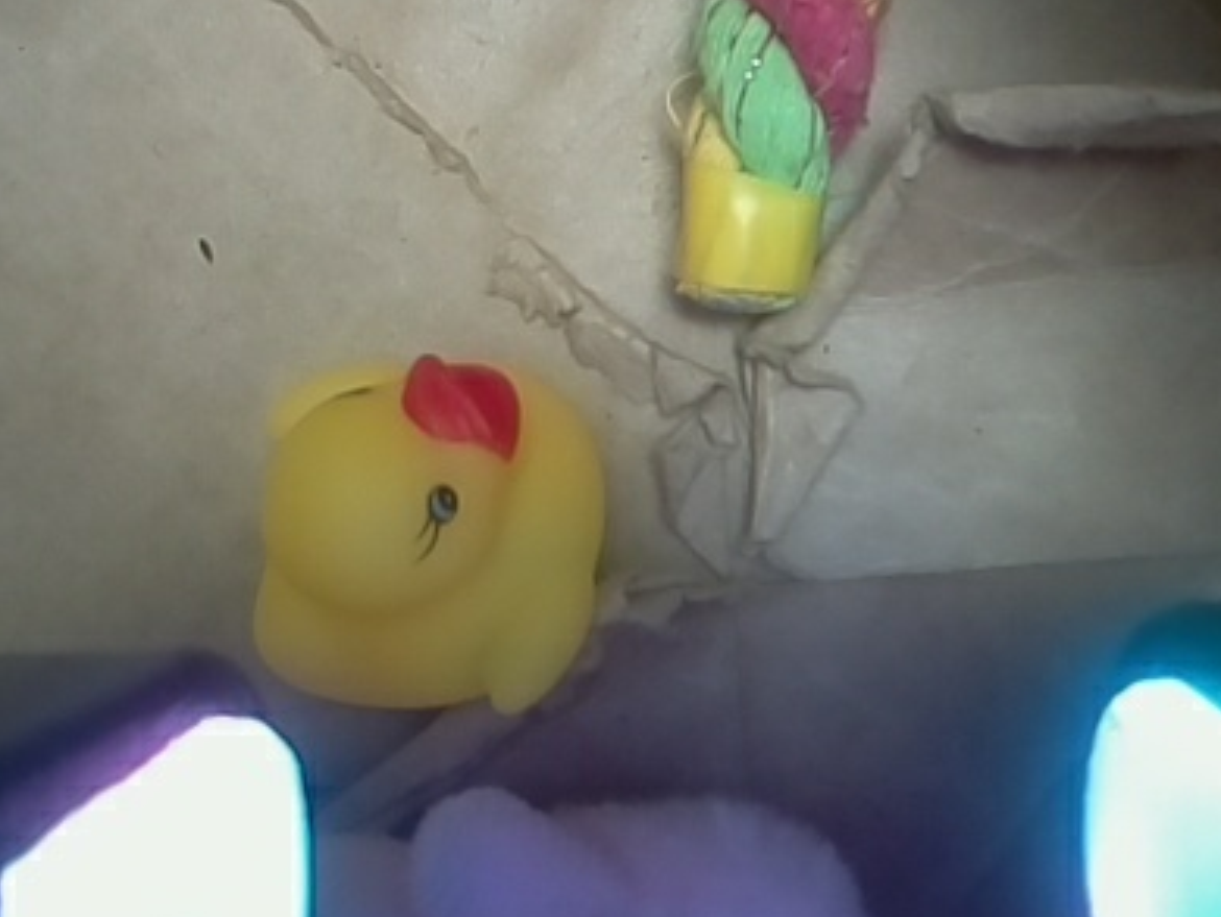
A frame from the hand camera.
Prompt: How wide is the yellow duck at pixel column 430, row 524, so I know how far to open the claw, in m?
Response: 0.029 metres

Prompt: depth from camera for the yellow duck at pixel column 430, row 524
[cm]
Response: 8.1 centimetres

